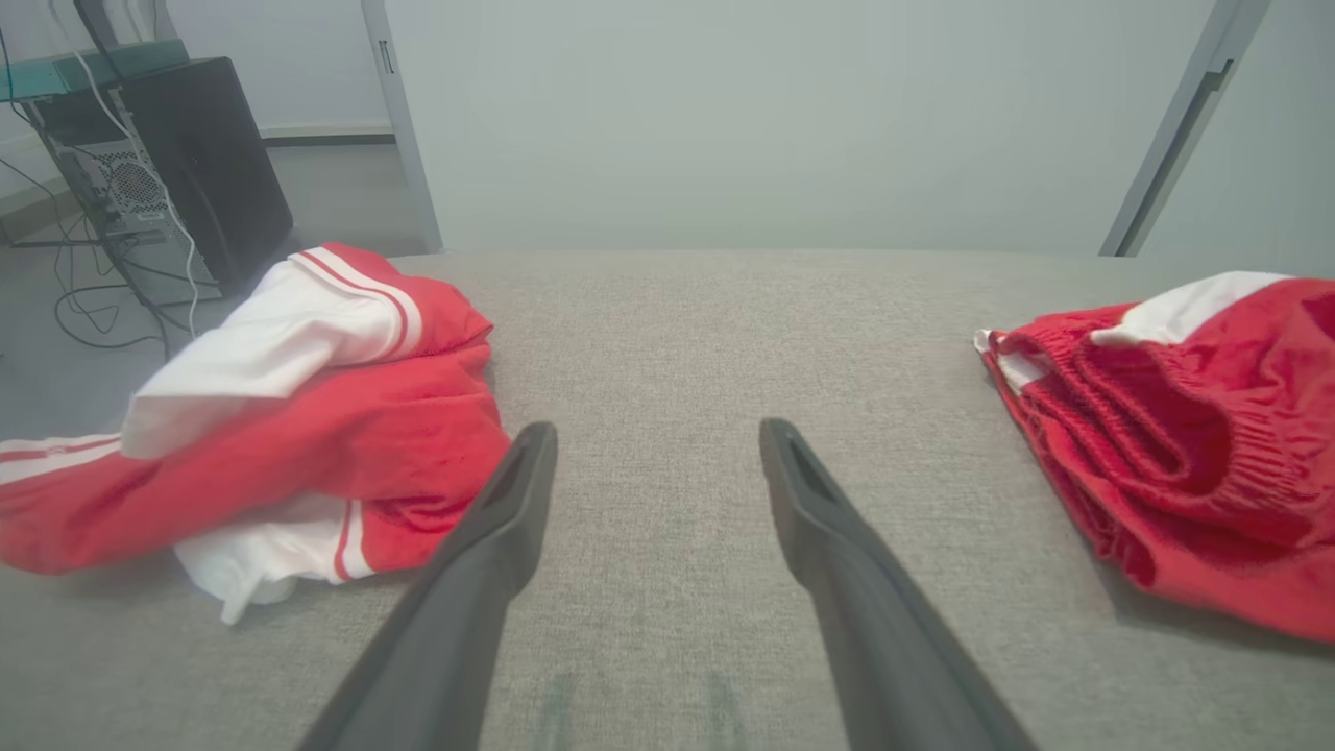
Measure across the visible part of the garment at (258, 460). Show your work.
Real size ≈ 8.9 cm
Opposite edges: (185, 348), (336, 581)
Size in pixels = √((336 − 185)² + (581 − 348)²) = 278 px
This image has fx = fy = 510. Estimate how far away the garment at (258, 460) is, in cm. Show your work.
Distance from the camera = focal length × real size ÷ size in pixels = 510 × 8.9 ÷ 278 = 16.3 cm
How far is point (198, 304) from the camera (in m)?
1.062
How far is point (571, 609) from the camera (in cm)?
17.0
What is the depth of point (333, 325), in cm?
18.4
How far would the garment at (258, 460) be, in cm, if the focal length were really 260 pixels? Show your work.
Distance from the camera = focal length × real size ÷ size in pixels = 260 × 8.9 ÷ 278 = 8.3 cm
